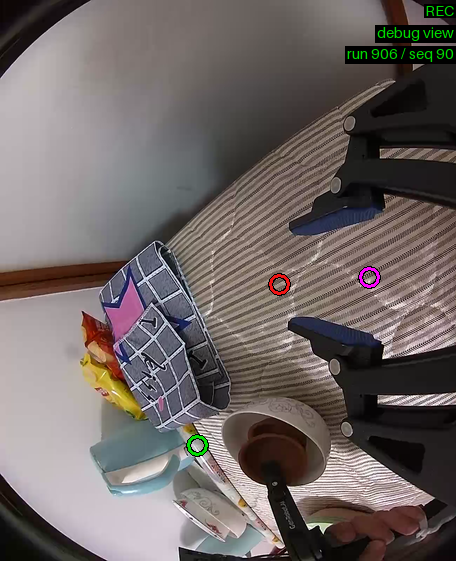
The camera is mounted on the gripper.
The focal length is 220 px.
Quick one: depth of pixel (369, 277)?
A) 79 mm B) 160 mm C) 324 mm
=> B
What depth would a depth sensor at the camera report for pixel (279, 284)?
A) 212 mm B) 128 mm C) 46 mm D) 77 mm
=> A
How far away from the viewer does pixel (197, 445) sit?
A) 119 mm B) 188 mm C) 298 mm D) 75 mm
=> C
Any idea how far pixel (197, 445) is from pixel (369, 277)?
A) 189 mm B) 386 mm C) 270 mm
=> B
